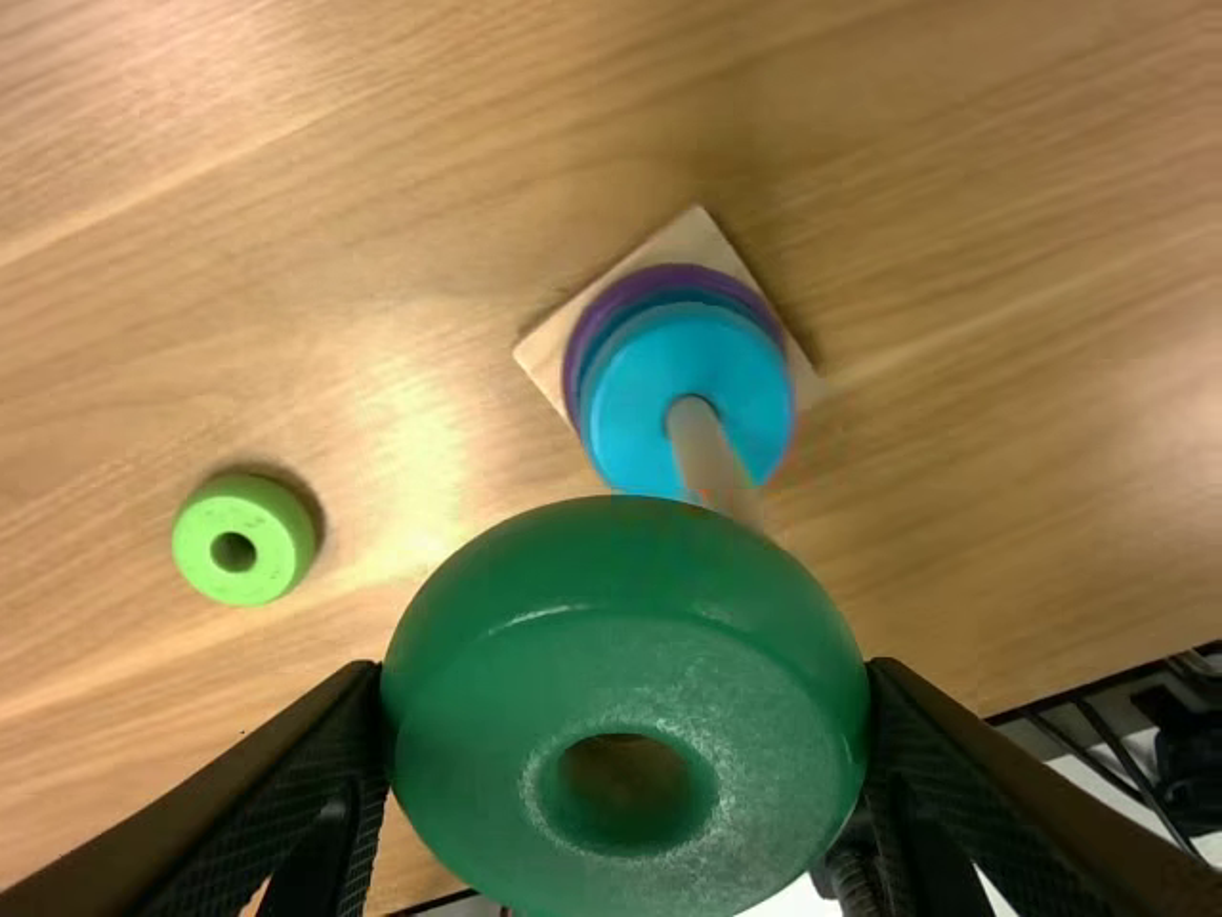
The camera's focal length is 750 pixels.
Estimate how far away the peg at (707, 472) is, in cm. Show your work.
True span ≈ 1.4 cm
Opposite edges: (684, 483), (738, 458)
Span in pixels = √((738 - 684)² + (483 - 458)²) = 60 px
Distance from the camera = focal length · true span / span in pixels = 750 · 1.4 / 60 = 17.5 cm
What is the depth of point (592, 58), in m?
0.252
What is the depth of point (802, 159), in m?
0.266
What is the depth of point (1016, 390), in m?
0.298
